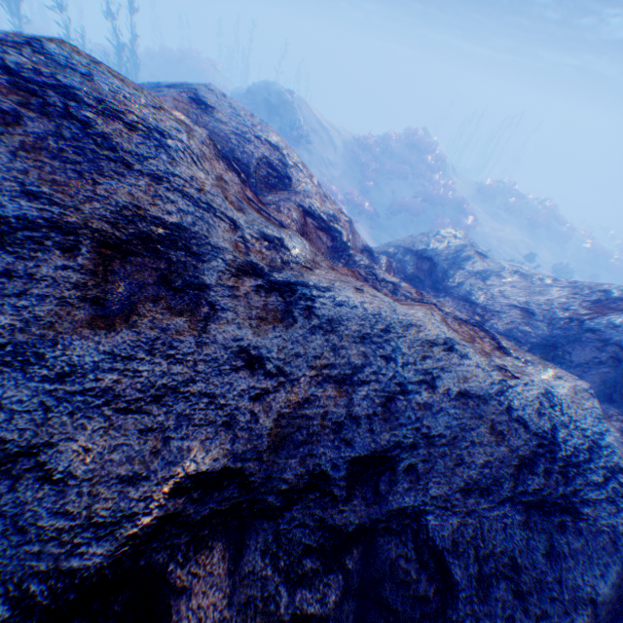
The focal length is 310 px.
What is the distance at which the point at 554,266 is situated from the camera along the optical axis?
20938mm

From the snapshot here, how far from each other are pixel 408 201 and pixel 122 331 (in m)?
20.1

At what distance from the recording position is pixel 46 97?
6.70 feet

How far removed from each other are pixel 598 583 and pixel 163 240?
12.1 ft

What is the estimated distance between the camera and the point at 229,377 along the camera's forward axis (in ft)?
6.70

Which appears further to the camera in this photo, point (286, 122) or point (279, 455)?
point (286, 122)

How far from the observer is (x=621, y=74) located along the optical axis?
29.0 meters

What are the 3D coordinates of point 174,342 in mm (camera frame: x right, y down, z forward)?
(-853, 191, 1942)

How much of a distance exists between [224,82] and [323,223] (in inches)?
1272

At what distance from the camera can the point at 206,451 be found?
1843 millimetres

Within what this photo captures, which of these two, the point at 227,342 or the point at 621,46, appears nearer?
the point at 227,342

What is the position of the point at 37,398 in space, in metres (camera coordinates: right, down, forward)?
(-1.33, 0.42, 1.51)

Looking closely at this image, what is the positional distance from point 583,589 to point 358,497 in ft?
5.11

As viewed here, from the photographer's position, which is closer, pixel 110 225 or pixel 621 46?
pixel 110 225

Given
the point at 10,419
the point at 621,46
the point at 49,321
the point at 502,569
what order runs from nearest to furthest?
the point at 10,419 → the point at 49,321 → the point at 502,569 → the point at 621,46

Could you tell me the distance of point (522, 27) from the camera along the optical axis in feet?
82.5

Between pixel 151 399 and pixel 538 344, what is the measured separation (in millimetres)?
6216

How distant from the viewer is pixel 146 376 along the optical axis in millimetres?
1781

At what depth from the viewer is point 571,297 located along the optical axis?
20.5ft

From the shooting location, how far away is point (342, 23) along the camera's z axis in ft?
165

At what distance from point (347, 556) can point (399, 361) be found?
1445 mm

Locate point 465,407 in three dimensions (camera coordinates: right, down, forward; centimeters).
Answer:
(127, 79, 257)

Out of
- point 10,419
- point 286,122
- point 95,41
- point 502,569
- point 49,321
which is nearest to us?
point 10,419
